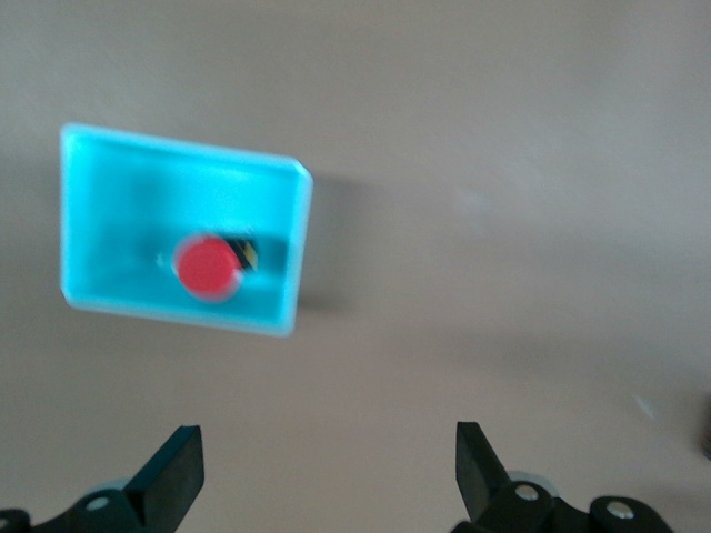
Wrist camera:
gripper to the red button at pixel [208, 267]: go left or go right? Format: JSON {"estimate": "left"}
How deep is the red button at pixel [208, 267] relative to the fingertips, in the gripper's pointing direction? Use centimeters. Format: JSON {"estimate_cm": 9.8}
